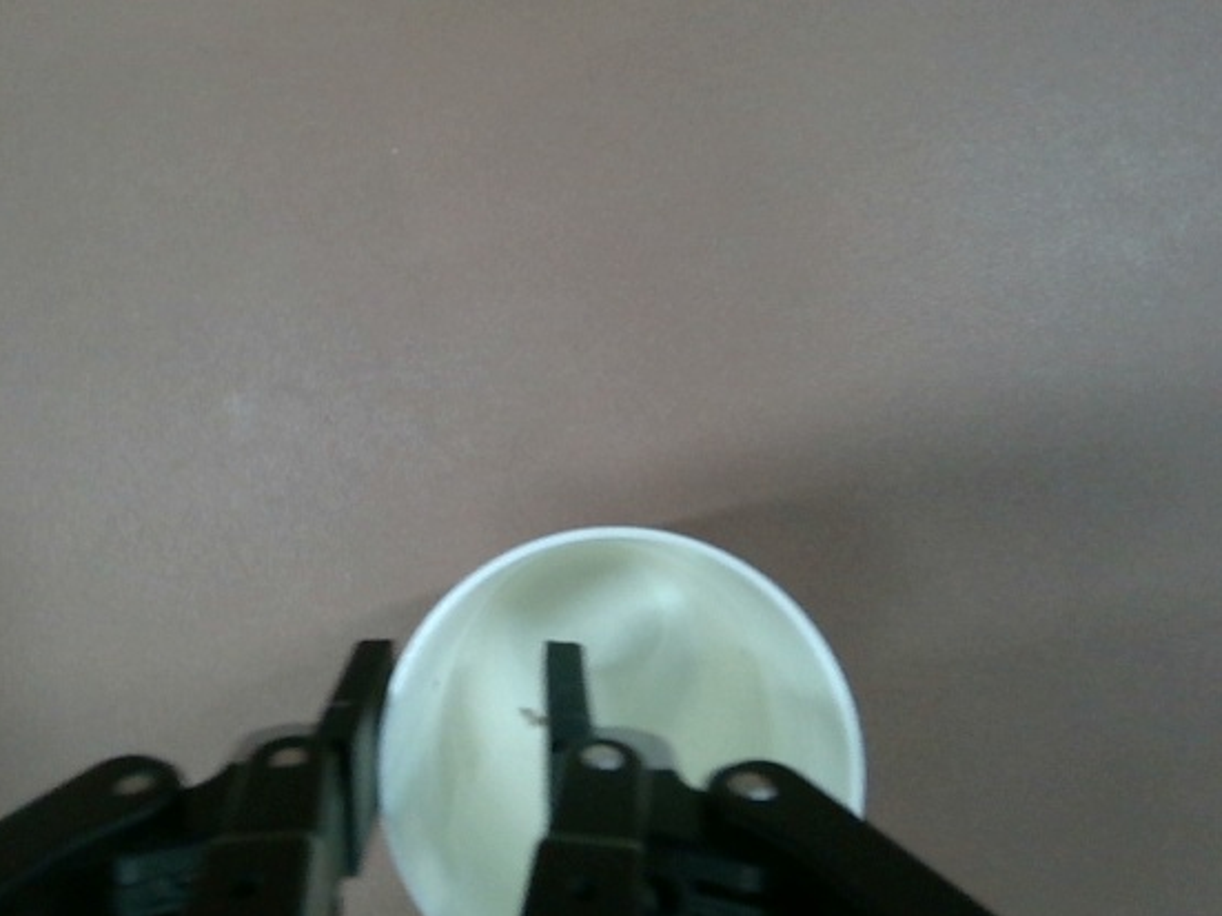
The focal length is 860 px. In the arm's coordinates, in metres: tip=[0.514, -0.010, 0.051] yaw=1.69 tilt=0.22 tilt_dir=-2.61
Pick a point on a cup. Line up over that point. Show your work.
Cup: pixel (706, 659)
Going straight down, the gripper lands at: (480, 698)
Gap right in the picture ≈ 0.049 m
Gap up in the picture ≈ 0.006 m
Picture right, in the arm's axes = (cos(yaw), sin(yaw)) = (cos(1.69), sin(1.69)) = (-0.119, 0.993)
Picture up, in the arm's axes = (-sin(yaw), cos(yaw)) = (-0.993, -0.119)
Move = gap right × picture right + gap up × picture up = 0.049 × (-0.119, 0.993) + 0.006 × (-0.993, -0.119) = (-0.012, 0.048) m
Goal = tip + move = (0.514, -0.010) + (-0.012, 0.048) = (0.502, 0.038) m
Length of the move = √((-0.012)² + 0.048²) = 0.049 m
Lined up already (within 0.02 m)? 0.049 ≥ 0.02, so no
